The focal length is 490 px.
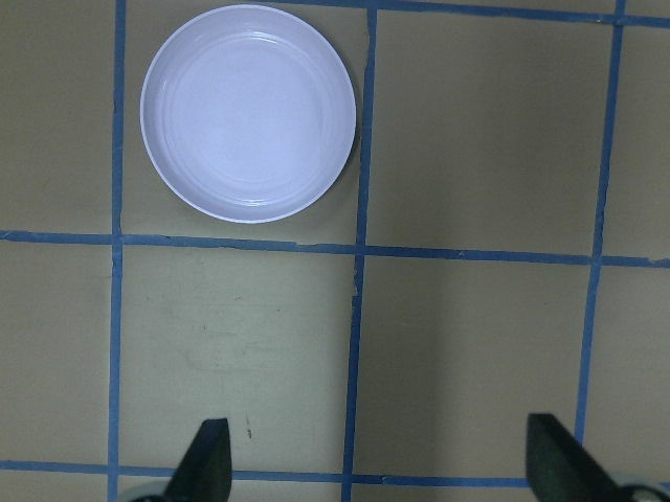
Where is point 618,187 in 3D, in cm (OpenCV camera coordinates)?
(28.5, -6.7, 49.4)

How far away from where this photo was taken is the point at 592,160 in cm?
49.1

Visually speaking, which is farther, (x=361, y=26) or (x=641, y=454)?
(x=641, y=454)

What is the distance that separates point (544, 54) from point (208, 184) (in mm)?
356

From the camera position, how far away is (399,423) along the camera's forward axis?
0.508 m

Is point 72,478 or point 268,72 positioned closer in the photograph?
point 268,72

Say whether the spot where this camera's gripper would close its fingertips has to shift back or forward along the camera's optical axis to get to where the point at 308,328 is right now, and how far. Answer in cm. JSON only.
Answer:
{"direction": "forward", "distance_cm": 33.8}

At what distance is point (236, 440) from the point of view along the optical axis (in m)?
0.506

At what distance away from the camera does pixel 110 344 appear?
1.623 feet

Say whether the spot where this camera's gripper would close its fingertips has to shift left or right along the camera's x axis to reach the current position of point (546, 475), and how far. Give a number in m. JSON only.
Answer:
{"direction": "right", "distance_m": 0.045}

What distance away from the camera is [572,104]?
1.594 feet

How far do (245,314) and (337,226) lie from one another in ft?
0.426

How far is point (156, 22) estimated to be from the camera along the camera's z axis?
1.540ft

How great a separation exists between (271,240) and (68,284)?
20.9 cm

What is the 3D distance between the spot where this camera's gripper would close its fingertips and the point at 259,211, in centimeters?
33.6

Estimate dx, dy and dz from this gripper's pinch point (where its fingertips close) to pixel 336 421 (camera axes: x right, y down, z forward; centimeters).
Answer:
(-1.4, 11.9, 34.7)

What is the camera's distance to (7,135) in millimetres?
475

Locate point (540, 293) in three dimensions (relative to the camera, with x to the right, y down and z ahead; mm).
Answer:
(209, 42, 501)

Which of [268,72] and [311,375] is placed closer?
[268,72]

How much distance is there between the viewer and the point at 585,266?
1.637 ft

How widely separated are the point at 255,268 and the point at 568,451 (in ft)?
1.302

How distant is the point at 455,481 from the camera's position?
51.5 cm

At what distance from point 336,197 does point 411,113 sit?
11.2 centimetres

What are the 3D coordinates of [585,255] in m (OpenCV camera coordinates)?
(0.254, 0.003, 0.498)

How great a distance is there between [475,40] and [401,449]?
42.4 cm
